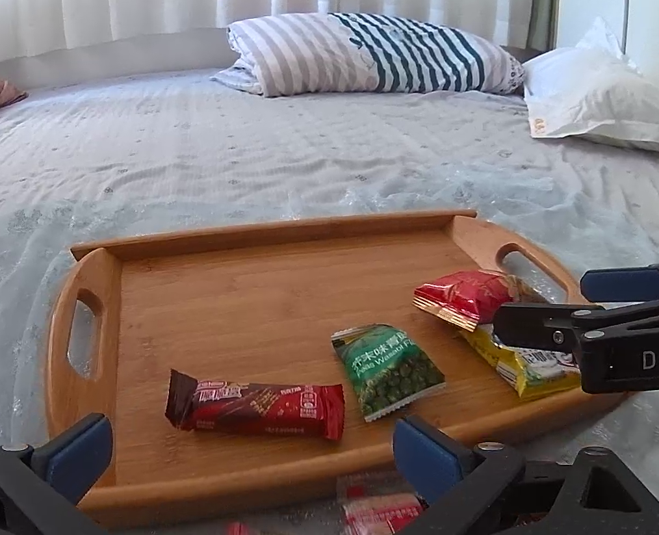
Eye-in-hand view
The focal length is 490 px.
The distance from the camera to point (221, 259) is 38.3 centimetres.
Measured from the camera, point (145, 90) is 118.1 centimetres away.
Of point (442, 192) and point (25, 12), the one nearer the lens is point (442, 192).
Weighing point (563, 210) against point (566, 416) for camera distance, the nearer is point (566, 416).
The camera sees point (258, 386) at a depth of 24.5 centimetres.
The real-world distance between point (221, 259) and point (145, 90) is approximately 101.0 centimetres.
